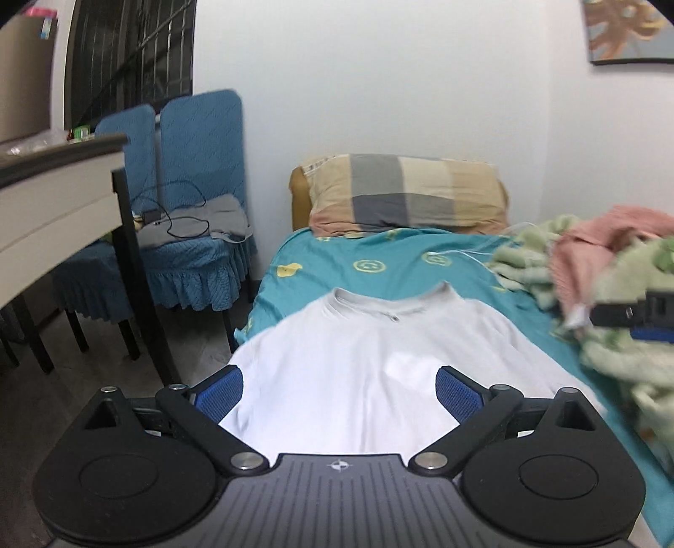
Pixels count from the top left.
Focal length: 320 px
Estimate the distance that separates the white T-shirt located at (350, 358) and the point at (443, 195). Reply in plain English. Roughly 766mm in a straight line.
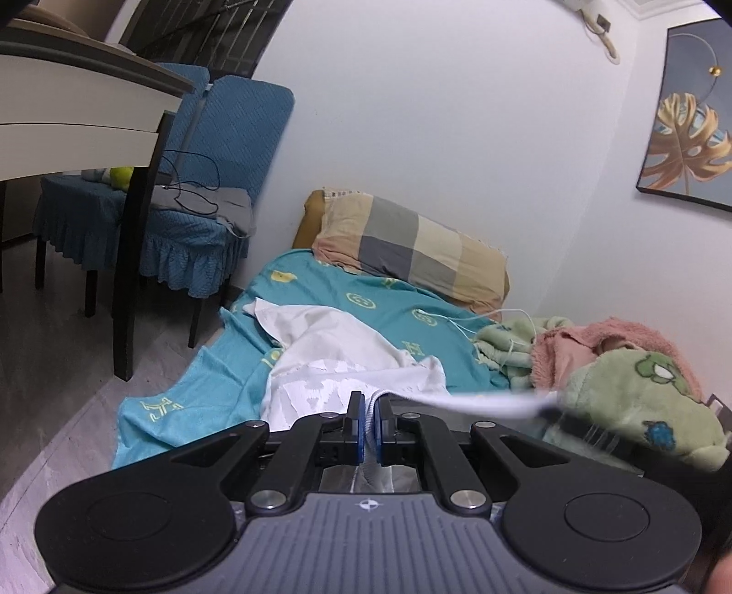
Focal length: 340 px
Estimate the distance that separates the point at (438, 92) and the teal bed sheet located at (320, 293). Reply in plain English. Roughly 987mm in a straight line.
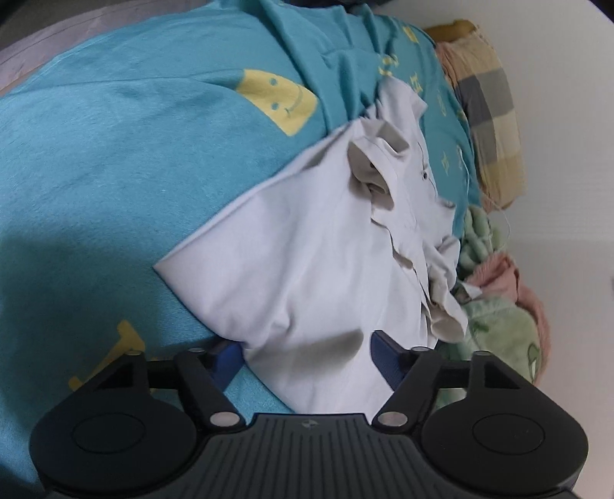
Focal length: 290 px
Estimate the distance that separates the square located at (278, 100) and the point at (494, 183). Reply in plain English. Roughly 1083mm in a straight line.
